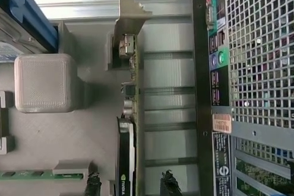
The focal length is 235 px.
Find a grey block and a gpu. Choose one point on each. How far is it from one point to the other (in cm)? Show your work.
Grey block: at (44, 82), depth ≈ 11.1 cm
Gpu: at (126, 164), depth ≈ 18.0 cm
Gap across the image ≈ 6.8 cm
Depth gap = 18.0 - 11.1 = 6.9 cm
Total distance = √(gap across the image² + depth gap²) = √(6.8² + 6.9²) = 9.7 cm
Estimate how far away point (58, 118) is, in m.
0.25
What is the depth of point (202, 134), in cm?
24.8
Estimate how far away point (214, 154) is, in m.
0.25
